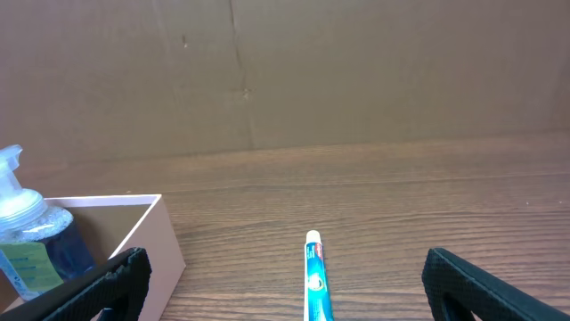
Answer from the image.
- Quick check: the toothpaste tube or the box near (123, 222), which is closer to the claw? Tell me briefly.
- The toothpaste tube, it's closer.
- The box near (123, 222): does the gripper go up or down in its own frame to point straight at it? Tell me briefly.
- You'd move down.
